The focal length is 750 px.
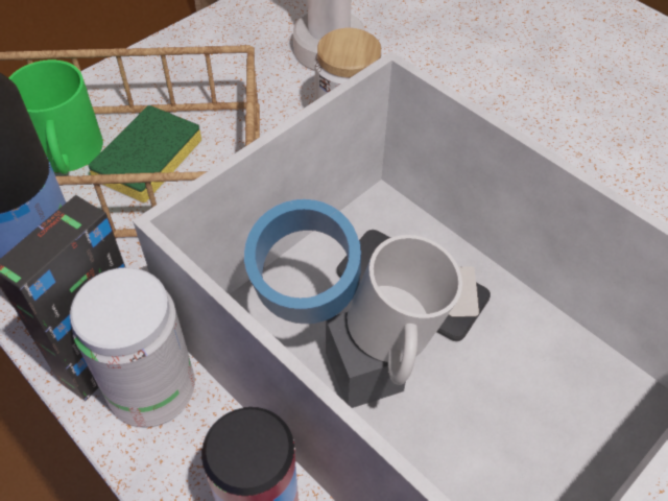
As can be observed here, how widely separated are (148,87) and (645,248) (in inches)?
24.33

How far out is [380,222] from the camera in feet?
2.653

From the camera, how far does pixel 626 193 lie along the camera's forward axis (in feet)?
2.759

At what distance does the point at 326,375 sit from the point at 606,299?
265 mm

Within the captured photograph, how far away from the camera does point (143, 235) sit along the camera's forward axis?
593mm

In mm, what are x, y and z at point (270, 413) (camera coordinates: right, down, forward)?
(-46, 119, 548)

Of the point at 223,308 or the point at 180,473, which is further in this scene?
the point at 180,473

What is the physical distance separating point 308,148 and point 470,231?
0.648 feet

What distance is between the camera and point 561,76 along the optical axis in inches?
37.76

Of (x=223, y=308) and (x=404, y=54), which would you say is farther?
(x=404, y=54)

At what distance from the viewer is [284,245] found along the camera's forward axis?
774 millimetres

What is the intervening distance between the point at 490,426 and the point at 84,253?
376 millimetres

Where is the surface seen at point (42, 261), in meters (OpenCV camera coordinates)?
(-0.213, 0.008, 0.551)

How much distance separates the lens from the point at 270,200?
27.73 inches

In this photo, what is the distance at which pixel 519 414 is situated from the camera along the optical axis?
2.220 ft

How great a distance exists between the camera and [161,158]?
0.833 m

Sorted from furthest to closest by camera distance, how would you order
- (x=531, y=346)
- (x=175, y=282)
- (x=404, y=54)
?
(x=404, y=54) > (x=531, y=346) > (x=175, y=282)
